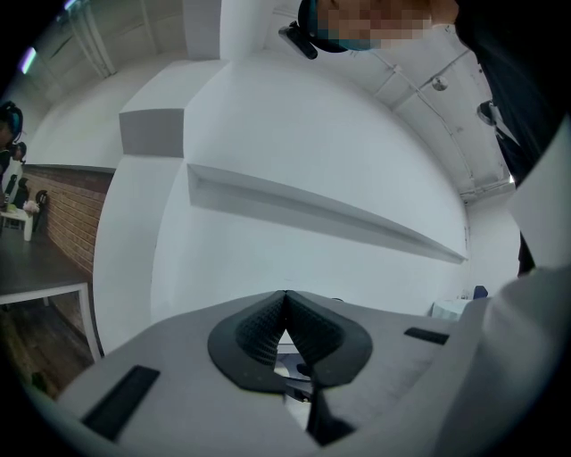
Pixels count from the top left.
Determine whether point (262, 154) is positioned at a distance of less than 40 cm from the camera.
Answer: no
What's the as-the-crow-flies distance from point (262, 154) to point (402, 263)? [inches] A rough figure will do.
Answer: 53 in
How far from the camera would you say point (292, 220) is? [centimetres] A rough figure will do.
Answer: 74 cm
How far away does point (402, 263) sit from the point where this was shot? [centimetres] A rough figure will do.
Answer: 93 cm
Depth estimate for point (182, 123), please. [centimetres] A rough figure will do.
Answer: 36 cm
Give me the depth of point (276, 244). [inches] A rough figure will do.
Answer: 28 in
